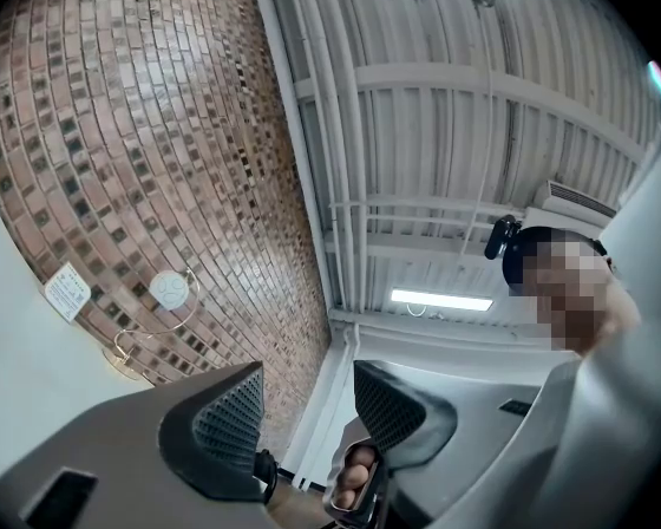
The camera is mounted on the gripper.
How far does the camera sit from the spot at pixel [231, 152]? 0.77 m
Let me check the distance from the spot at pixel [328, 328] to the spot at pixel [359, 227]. 1.84 m
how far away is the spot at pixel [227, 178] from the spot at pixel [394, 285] 2.62 m
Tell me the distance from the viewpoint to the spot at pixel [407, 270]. 2.52 m
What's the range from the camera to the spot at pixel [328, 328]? 2.89 m
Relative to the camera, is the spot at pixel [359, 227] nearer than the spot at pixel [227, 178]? no
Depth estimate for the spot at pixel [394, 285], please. 2.75 m
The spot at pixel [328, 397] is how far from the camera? 2.23 m
